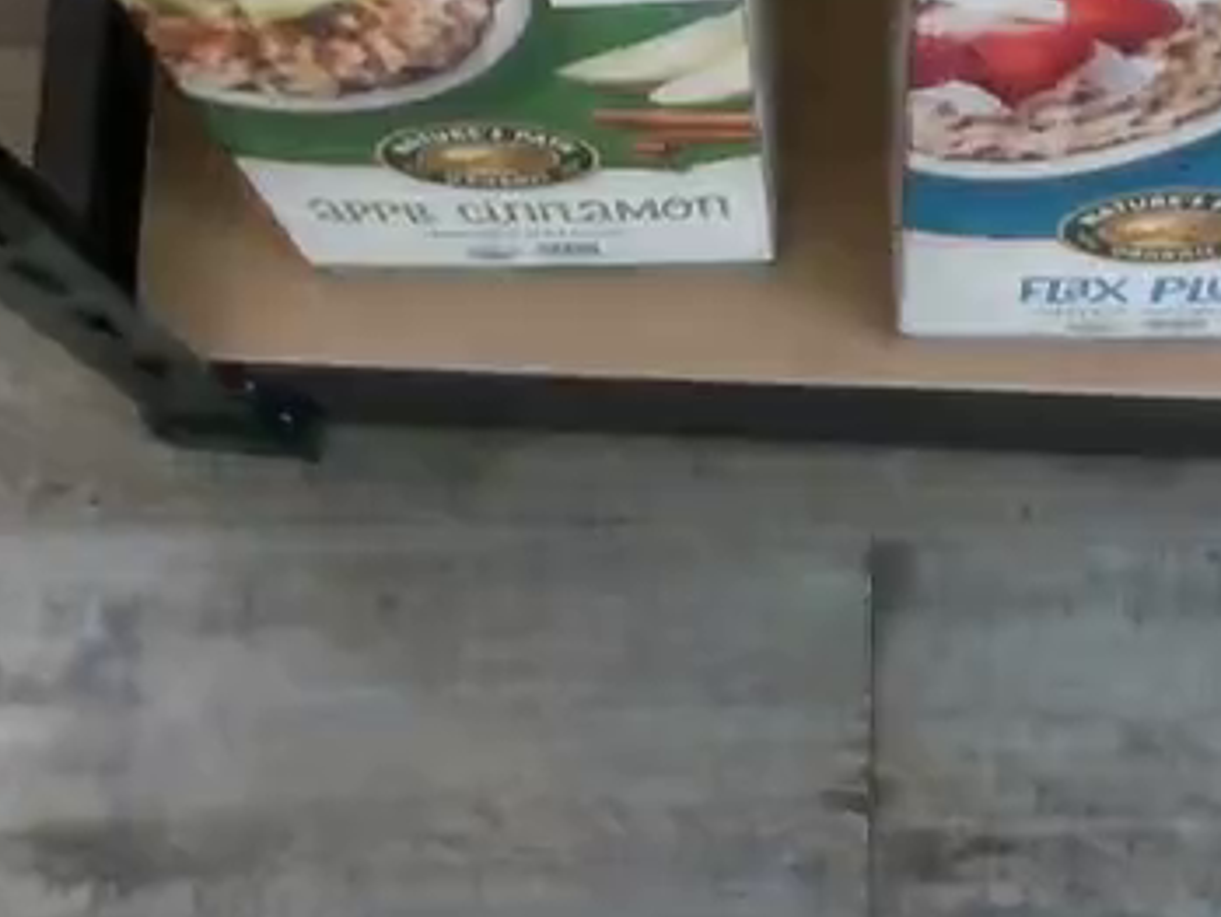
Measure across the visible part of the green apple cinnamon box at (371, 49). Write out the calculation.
Actual size ≈ 12.7 cm
Endpoints: (152, 49), (767, 49)
Apparent size = 767 − 152 = 615 px
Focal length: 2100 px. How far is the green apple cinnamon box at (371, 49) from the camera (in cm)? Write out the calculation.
Distance from the camera = focal length × actual size ÷ apparent size = 2100 × 12.7 ÷ 615 = 43.4 cm
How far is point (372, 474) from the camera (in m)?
0.647
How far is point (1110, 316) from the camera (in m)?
0.536
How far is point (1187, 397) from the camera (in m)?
0.568
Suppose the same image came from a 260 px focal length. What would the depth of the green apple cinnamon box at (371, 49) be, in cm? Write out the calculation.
Distance from the camera = focal length × actual size ÷ apparent size = 260 × 12.7 ÷ 615 = 5.4 cm
